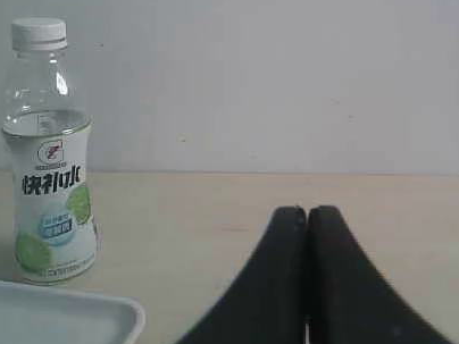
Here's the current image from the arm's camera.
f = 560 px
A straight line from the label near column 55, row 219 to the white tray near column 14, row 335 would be 92 mm long.
